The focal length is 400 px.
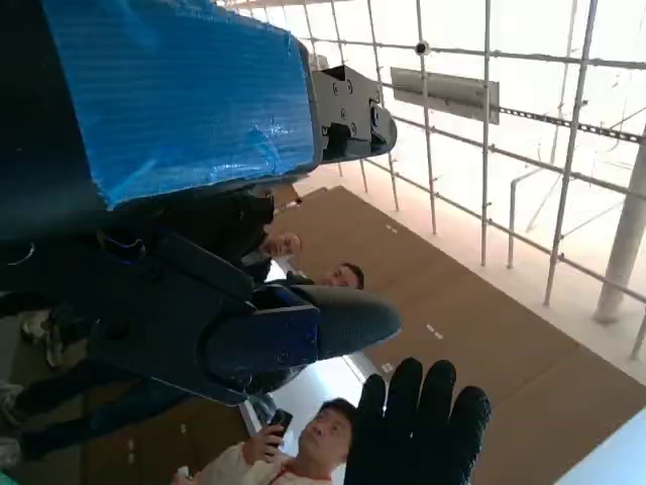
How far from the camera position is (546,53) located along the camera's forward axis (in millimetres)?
2415

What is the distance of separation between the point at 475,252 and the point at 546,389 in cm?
168.2

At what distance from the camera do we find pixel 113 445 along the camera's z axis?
2087 mm

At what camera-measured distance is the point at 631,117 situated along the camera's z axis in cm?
230.4

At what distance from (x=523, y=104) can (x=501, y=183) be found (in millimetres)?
626

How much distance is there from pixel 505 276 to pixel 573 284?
1.466ft

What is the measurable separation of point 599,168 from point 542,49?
856 mm

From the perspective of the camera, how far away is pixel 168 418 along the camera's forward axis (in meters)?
2.143

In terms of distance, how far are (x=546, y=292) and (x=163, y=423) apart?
8.432 feet

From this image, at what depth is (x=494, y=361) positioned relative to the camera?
6.191ft

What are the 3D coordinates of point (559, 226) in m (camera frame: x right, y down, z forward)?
(1.593, -0.123, 2.629)

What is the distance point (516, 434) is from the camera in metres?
1.595

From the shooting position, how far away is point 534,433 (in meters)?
1.578

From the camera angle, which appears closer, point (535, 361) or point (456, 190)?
point (535, 361)

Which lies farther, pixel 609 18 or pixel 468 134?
pixel 468 134

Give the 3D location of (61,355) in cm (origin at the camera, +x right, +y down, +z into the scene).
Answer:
(-152.4, 64.3, 229.2)

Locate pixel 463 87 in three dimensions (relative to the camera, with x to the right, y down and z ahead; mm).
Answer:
(1077, -1195, 2983)

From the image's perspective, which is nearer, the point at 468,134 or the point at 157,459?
the point at 157,459

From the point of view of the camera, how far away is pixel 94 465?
2008 millimetres

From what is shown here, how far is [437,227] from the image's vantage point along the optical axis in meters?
3.595

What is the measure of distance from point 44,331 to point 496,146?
329.2 cm
